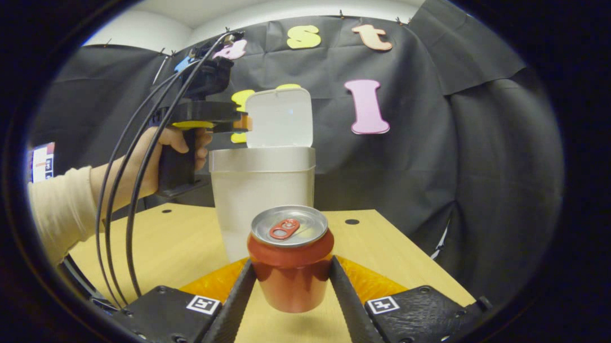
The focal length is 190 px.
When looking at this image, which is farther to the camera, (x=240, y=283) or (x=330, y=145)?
(x=330, y=145)

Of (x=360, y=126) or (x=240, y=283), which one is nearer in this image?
(x=240, y=283)

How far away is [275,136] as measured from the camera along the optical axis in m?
0.465

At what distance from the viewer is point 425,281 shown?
0.233 m

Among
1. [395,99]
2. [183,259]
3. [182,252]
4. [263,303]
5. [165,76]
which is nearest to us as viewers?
[263,303]

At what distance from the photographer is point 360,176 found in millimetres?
734

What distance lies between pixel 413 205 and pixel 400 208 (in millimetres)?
70

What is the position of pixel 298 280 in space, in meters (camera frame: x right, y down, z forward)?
(-0.003, 0.076, 0.093)

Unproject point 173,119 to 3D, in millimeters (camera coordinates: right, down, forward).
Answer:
(-144, -68, 151)

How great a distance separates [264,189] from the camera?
11.70 inches

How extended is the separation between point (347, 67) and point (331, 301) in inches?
37.82

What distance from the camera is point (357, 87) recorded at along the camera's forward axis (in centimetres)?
69.1

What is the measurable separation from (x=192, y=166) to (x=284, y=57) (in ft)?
2.839

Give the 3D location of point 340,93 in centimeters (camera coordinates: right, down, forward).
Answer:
(16.0, -39.1, 71.7)

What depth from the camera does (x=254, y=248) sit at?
97mm

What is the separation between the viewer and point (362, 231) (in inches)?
21.02

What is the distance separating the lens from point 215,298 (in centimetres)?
6.2

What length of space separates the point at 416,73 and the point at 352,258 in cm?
93.9

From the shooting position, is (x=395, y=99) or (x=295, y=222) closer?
(x=295, y=222)

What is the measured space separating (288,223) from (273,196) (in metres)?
0.195

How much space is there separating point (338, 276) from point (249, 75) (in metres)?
0.977

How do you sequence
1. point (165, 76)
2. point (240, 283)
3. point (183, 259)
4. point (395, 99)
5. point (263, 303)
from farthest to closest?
point (165, 76), point (395, 99), point (183, 259), point (263, 303), point (240, 283)

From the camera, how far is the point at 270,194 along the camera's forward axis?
298 millimetres
